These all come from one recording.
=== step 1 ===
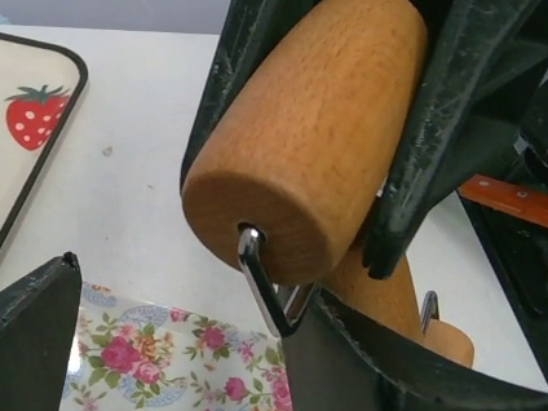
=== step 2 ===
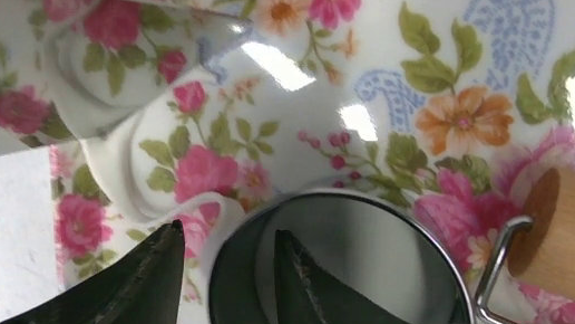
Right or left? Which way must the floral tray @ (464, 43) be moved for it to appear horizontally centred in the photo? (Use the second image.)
left

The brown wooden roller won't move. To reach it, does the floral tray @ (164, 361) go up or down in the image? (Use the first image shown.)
up

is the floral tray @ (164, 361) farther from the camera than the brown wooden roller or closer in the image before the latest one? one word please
farther

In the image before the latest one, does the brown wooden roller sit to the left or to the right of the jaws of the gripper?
right

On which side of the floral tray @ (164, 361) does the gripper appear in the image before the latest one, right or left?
right

